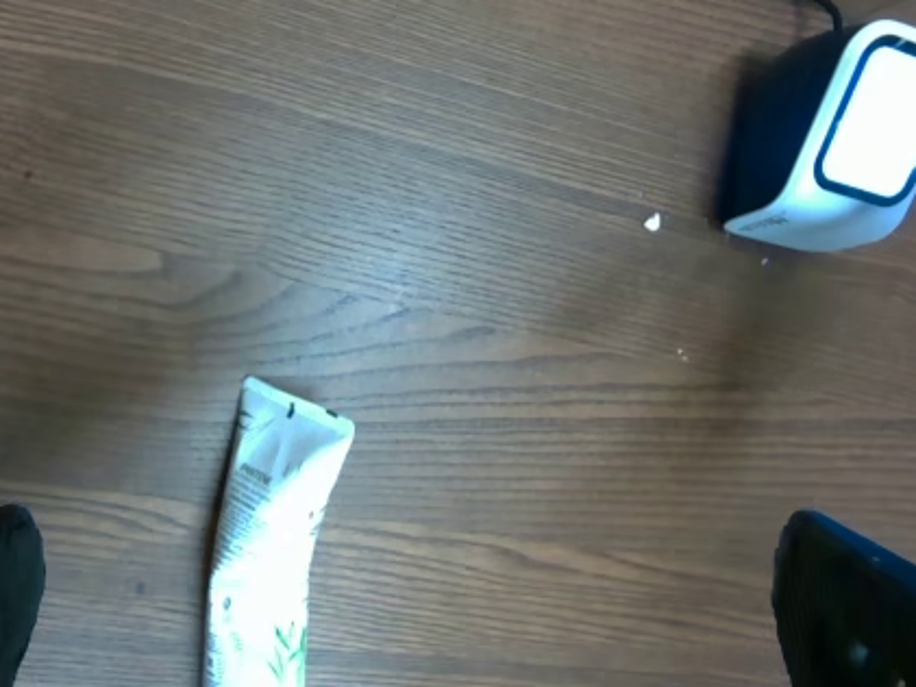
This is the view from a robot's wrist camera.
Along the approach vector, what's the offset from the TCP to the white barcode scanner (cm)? 31.8 cm
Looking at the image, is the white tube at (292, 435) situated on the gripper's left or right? Left
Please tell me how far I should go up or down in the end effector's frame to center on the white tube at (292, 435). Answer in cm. Down: 13.4 cm
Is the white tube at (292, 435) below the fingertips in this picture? No
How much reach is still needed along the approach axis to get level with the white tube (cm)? 20.2 cm
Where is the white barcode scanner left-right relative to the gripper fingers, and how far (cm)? Right: 24.4 cm
